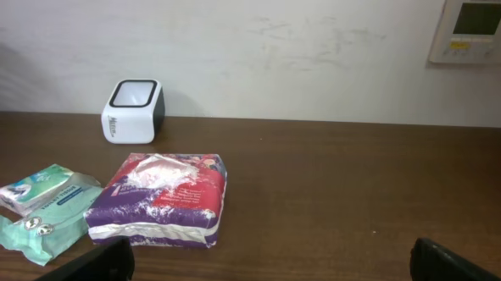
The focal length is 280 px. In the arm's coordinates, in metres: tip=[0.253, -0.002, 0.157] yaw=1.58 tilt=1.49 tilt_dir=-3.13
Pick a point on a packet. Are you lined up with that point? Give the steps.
Packet: at (52, 228)
Spot straight below the gripper: below the image
Offset right in the image ≈ -0.217 m
Offset up in the image ≈ 0.135 m
Image right, in the arm's axes = (cos(yaw), sin(yaw)) = (cos(1.58), sin(1.58)) = (-0.009, 1.000)
Image up, in the arm's axes = (-sin(yaw), cos(yaw)) = (-1.000, -0.009)
Move = offset right · image right + offset up · image up = -0.217 · (-0.009, 1.000) + 0.135 · (-1.000, -0.009) = (-0.133, -0.218) m
New position = tip + move = (0.253, -0.002) + (-0.133, -0.218) = (0.120, -0.220) m
Length of the move = √((-0.133)² + (-0.218)²) = 0.255 m
Lined up (within 0.02 m)? 0.255 ≥ 0.02, so no
